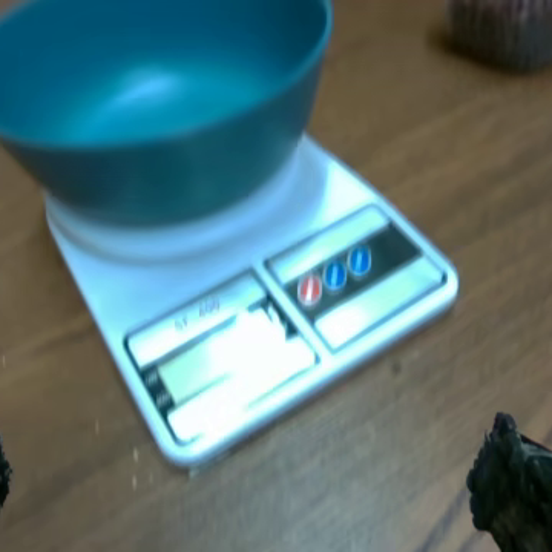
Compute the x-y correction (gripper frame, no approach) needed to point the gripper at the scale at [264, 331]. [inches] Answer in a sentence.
To line the gripper up with the scale at [264, 331] in its own frame, it should move 0.3 inches right and 1.8 inches down.
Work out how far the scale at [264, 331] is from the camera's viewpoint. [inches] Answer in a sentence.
The scale at [264, 331] is at a depth of 8.6 inches.
